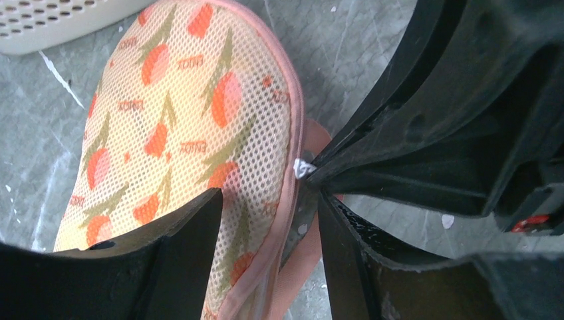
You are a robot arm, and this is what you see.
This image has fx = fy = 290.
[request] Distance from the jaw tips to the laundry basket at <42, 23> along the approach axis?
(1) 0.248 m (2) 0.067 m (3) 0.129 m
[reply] (3)
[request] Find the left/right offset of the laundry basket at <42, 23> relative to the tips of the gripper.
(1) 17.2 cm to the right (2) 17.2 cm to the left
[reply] (2)
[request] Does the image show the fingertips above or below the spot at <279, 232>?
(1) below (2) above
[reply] (2)
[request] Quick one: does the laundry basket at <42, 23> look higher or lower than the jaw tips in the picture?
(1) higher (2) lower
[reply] (1)
